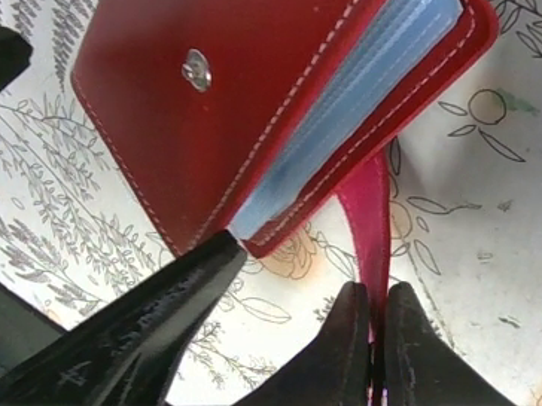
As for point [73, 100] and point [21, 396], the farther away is point [73, 100].
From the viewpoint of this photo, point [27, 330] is 34.2 centimetres away.
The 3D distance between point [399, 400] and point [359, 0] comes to 6.2 centimetres.
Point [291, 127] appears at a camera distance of 12.4 centimetres.
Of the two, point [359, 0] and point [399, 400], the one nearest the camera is point [399, 400].
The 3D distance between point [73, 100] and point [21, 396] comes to 13.3 centimetres.
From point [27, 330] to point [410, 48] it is 28.3 centimetres.
